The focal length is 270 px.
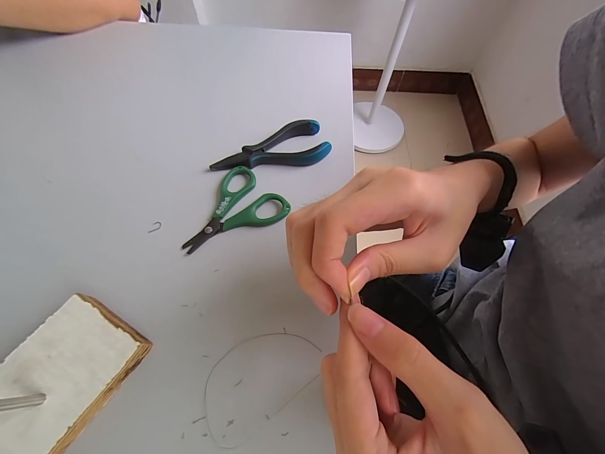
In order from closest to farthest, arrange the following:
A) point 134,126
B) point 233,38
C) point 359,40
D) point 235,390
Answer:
point 235,390
point 233,38
point 134,126
point 359,40

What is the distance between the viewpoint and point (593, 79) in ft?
0.640

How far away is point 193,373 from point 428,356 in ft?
0.531

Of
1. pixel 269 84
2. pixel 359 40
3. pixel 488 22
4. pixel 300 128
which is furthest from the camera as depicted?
pixel 359 40

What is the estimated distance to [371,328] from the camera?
0.407 feet

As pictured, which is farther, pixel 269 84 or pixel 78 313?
pixel 269 84

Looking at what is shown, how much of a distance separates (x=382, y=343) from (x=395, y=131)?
1.515 metres

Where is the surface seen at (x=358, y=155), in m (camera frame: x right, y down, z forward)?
(0.276, -0.354, 1.315)

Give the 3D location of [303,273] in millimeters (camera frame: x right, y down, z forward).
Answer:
(0, 23, 135)

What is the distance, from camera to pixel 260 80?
46.7cm

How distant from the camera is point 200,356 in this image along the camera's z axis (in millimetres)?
196

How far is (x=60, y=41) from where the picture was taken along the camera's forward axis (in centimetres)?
38.8

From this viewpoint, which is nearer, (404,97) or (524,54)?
(524,54)

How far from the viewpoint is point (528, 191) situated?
289 millimetres

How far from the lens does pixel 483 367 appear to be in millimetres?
265

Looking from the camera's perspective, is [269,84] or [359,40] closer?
[269,84]

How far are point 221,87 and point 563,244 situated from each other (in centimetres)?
52.8

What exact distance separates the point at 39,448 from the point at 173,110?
20.86 inches

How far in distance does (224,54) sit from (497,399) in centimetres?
57.3

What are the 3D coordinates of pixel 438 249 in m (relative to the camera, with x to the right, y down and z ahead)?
(0.073, 0.012, 0.143)

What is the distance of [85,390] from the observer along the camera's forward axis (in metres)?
0.170

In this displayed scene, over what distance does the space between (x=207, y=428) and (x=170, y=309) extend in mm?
87

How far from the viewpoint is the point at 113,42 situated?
1.348 ft
